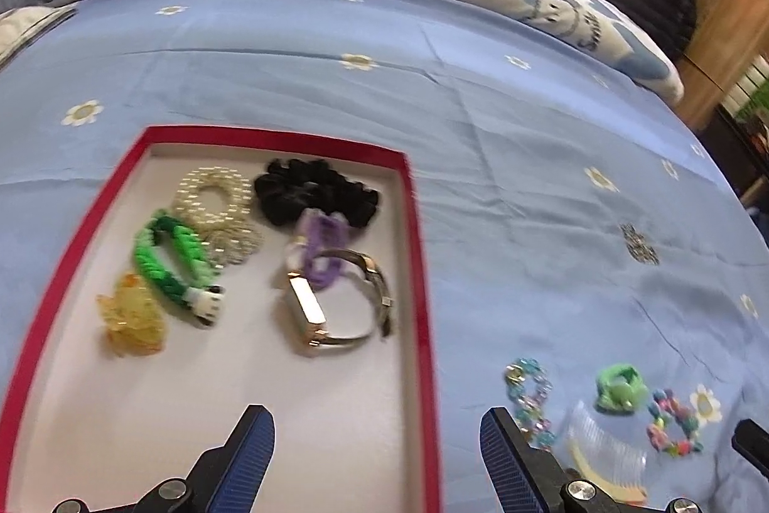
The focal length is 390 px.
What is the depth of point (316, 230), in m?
0.236
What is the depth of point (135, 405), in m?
0.167
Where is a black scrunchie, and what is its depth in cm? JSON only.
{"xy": [288, 188], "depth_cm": 25.3}
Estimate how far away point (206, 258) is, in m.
0.214
